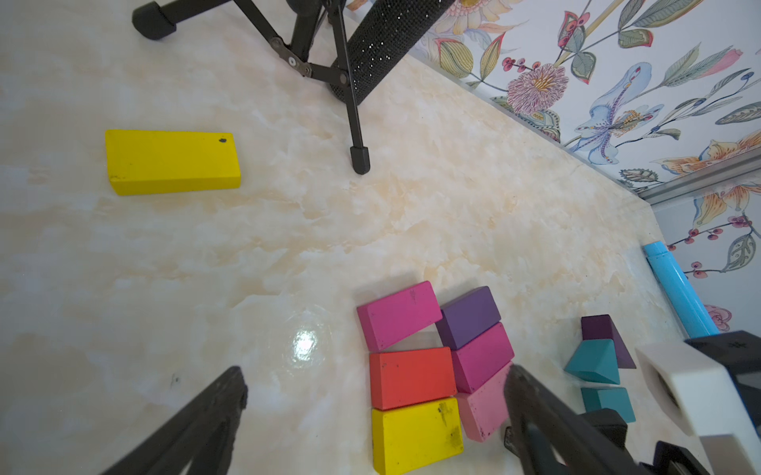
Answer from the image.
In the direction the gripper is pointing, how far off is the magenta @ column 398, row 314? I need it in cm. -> 7.9 cm
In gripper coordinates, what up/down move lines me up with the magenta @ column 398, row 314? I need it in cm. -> 4.4 cm down
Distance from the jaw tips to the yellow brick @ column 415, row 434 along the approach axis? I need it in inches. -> 1.2 in
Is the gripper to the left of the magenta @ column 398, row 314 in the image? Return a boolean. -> True
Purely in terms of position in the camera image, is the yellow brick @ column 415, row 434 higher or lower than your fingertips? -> Lower
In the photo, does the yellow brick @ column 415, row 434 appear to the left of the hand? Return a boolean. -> False
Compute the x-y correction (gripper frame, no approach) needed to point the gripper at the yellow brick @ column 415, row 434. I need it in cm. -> 2.4 cm right, 9.1 cm down
